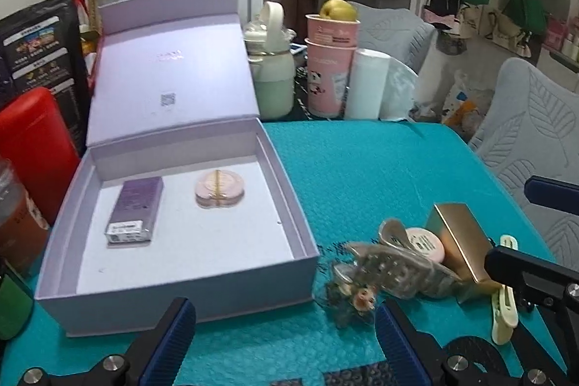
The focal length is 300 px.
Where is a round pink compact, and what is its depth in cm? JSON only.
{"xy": [220, 188], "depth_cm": 31.8}
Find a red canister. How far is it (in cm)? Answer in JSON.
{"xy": [34, 150], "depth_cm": 23.5}
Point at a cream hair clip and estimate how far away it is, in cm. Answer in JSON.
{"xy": [503, 311], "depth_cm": 20.2}
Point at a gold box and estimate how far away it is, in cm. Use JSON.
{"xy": [462, 242], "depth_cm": 24.4}
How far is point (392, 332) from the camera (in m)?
0.10
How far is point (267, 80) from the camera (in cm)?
41.5
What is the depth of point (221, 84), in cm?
35.4
